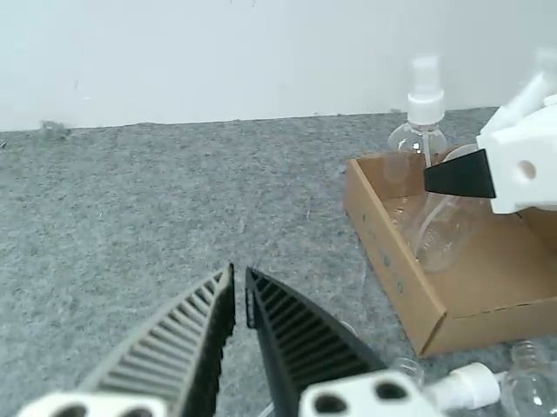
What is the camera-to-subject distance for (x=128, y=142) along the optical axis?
1.435ft

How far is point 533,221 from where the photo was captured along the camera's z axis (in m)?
0.331

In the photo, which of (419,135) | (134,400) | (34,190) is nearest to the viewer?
(134,400)

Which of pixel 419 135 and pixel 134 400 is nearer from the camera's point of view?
pixel 134 400

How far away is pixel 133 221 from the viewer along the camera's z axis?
344 millimetres

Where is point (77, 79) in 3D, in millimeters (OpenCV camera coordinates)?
(-216, -141, 427)

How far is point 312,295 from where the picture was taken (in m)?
0.291

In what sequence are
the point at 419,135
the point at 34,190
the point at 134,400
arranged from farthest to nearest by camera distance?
the point at 34,190 > the point at 419,135 > the point at 134,400

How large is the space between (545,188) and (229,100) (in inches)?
14.38

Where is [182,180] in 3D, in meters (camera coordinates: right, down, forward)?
(-0.094, -0.029, 0.389)

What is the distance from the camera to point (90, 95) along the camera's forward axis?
0.440 meters

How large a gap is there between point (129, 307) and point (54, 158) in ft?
0.733

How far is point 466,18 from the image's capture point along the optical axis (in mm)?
425

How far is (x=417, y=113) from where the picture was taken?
258 millimetres

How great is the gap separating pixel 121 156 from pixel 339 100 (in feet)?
0.853

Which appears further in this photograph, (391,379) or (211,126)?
(211,126)

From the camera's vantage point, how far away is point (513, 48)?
0.450 meters

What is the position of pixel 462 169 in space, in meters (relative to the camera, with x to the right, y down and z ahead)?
(0.095, -0.021, 0.203)

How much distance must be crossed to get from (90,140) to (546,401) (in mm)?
465

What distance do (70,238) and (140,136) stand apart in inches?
6.30

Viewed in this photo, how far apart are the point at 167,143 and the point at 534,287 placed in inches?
14.56

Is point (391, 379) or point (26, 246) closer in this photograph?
point (391, 379)

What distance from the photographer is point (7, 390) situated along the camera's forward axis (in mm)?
236
